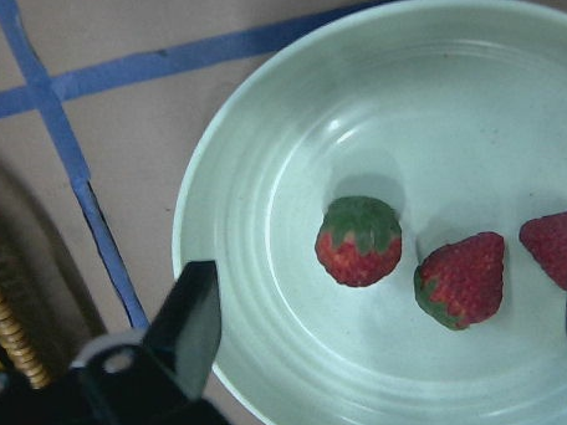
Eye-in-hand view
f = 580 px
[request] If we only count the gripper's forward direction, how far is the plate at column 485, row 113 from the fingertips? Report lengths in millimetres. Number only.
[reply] 53
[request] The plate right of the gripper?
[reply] Yep
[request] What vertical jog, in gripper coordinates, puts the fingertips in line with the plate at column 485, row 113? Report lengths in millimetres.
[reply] 37 up
